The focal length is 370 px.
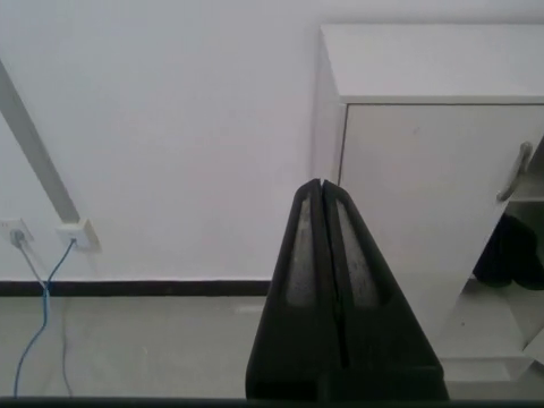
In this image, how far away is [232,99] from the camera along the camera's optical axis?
0.75 metres

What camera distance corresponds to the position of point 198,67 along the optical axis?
71.5 cm

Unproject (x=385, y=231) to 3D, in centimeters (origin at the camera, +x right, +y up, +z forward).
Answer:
(17.6, -4.3, 57.0)

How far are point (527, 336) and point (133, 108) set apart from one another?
3.395 ft

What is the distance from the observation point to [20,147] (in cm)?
81.2

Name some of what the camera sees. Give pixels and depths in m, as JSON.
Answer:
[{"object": "handle", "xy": [515, 171], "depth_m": 0.486}, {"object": "cabinet", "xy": [441, 215], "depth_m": 0.549}]

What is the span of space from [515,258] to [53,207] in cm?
108.3

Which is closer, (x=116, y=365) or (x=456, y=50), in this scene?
(x=456, y=50)

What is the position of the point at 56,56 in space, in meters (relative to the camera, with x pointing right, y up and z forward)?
(-0.396, 0.272, 0.708)

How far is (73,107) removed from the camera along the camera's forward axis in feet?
2.54

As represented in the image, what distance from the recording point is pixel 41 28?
2.227 feet

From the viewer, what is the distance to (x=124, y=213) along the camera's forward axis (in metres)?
0.96

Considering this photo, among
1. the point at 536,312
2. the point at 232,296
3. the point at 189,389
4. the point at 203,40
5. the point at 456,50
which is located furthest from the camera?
the point at 232,296

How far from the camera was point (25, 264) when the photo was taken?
1.11 meters

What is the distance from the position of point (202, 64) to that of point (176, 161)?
236 mm

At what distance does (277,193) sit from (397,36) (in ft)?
1.47

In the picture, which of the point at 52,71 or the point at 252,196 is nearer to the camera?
the point at 52,71

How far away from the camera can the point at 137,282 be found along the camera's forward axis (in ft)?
3.73
